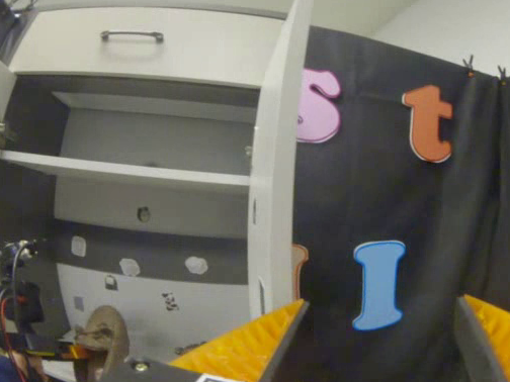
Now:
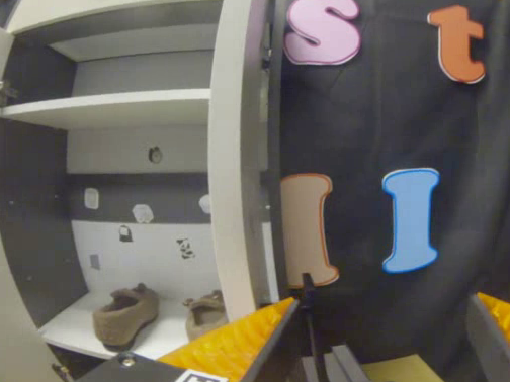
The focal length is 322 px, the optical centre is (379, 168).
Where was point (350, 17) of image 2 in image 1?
[332, 96]
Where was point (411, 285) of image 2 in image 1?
[378, 341]
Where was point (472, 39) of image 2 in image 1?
[441, 119]
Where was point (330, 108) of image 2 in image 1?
[309, 184]
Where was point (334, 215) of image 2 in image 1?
[309, 281]
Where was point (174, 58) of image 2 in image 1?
[167, 122]
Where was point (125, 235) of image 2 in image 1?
[111, 284]
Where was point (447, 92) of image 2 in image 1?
[416, 171]
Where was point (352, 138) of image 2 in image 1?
[328, 211]
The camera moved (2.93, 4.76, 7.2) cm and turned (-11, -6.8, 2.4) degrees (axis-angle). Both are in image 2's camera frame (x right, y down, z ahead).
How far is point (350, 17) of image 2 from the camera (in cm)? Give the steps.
Match in image 1: (332, 96)
Lens distortion: too large to triangulate
Estimated depth ~ 69.1 cm
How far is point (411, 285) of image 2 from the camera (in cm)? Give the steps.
Match in image 1: (378, 341)
Lens distortion: too large to triangulate
Estimated depth ~ 78.5 cm
